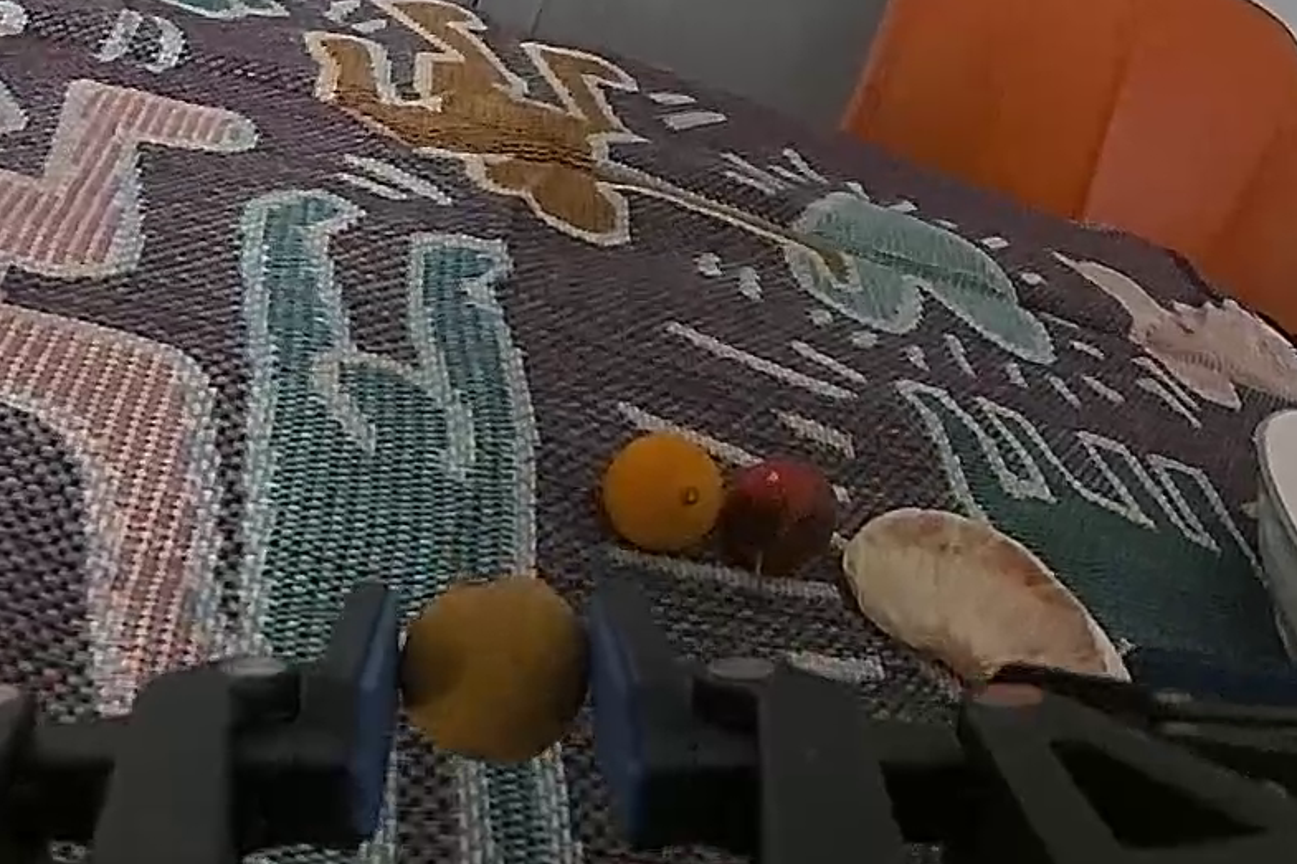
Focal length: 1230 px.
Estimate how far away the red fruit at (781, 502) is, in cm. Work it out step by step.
Actual span ≈ 2.4 cm
Endpoints: (768, 570), (790, 462)
Span in the image = √((790 − 768)² + (570 − 462)²) = 110 px
Depth = focal length × actual span ÷ span in the image = 1230 × 2.4 ÷ 110 = 26.8 cm
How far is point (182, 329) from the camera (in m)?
0.255
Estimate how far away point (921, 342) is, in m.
0.391
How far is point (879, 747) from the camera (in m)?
0.094
